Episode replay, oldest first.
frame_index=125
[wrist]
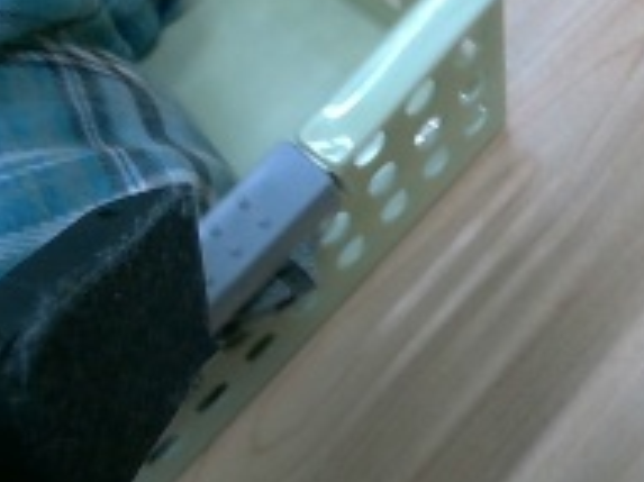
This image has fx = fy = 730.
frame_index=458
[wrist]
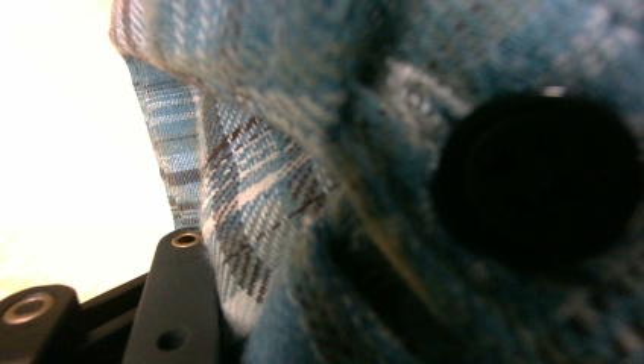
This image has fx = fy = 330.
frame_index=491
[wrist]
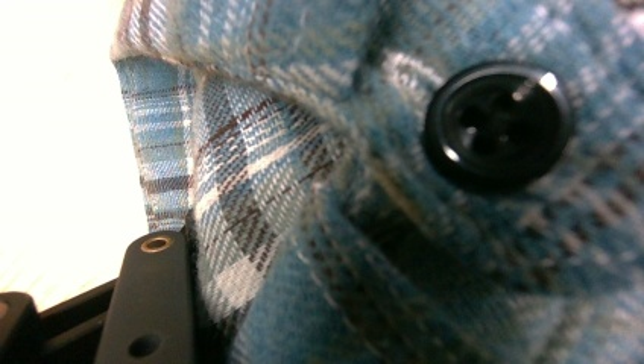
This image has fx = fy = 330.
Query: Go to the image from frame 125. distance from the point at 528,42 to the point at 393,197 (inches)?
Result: 2.9 in
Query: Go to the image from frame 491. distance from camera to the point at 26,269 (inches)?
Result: 5.1 in
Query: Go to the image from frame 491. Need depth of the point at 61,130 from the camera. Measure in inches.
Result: 5.4 in
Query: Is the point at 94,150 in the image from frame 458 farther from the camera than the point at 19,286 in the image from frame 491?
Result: Yes
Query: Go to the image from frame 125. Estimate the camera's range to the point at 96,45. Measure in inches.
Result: 7.9 in
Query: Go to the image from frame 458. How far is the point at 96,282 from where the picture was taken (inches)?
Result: 5.8 in
